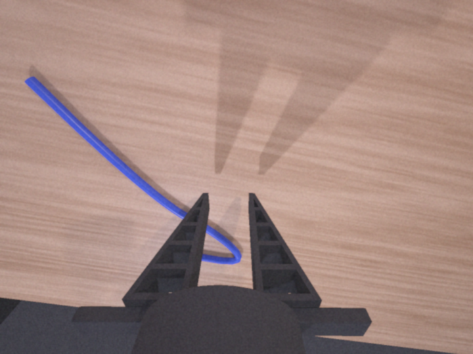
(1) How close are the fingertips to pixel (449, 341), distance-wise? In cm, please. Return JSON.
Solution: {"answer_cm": 36.6}
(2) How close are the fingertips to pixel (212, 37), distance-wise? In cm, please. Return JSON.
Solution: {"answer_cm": 10.2}
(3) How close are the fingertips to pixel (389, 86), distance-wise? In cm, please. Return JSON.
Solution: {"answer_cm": 12.6}
